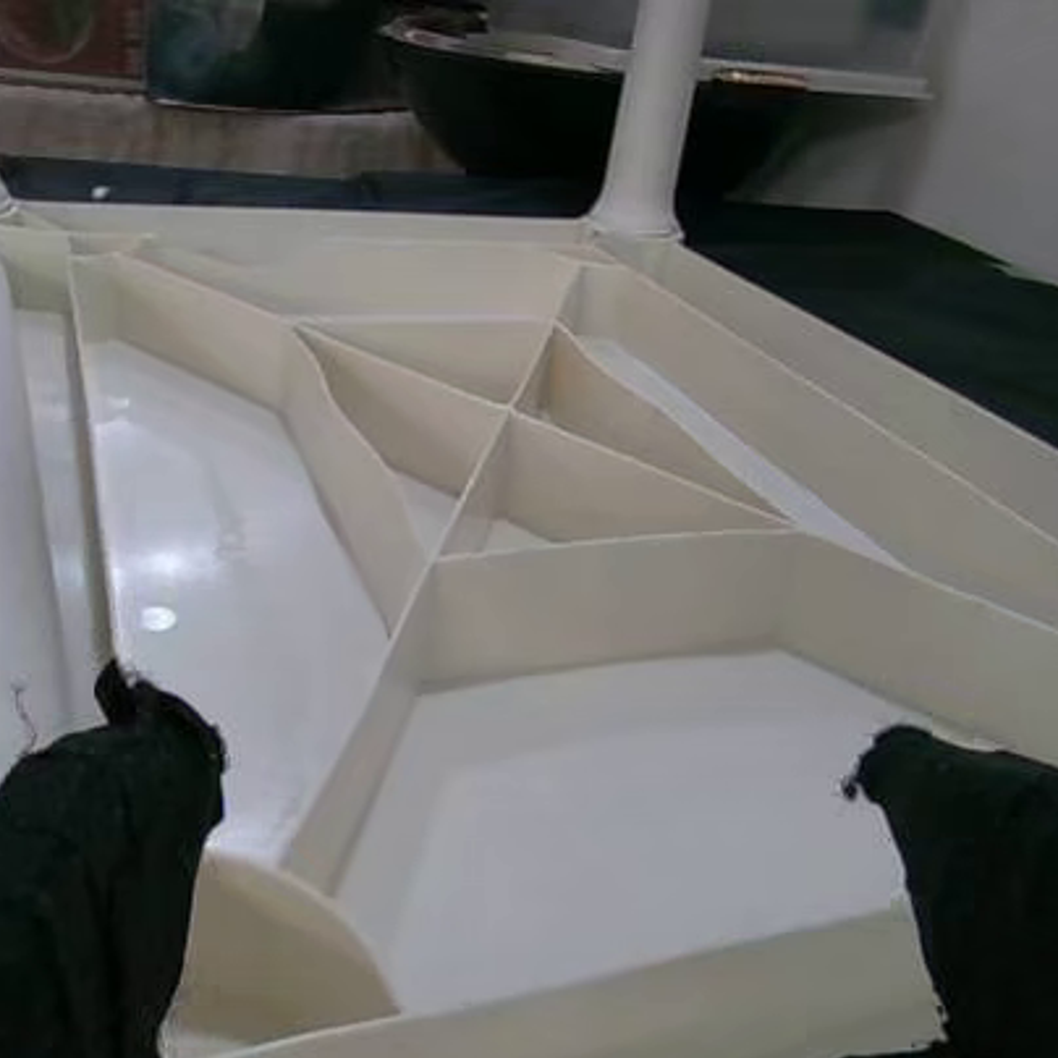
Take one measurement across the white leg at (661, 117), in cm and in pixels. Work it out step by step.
Real size ~ 3.4 cm
Edges: (618, 111), (688, 121)
Size in pixels = sqrt((688 - 618)**2 + (121 - 111)**2) = 71 px
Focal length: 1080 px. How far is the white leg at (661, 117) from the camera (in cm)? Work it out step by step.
Distance = focal length * real size / size in pixels = 1080 * 3.4 / 71 = 51.7 cm
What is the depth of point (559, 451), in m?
0.303
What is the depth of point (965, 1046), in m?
0.086
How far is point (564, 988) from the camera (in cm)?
13.7
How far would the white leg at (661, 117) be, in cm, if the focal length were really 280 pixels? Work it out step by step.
Distance = focal length * real size / size in pixels = 280 * 3.4 / 71 = 13.4 cm
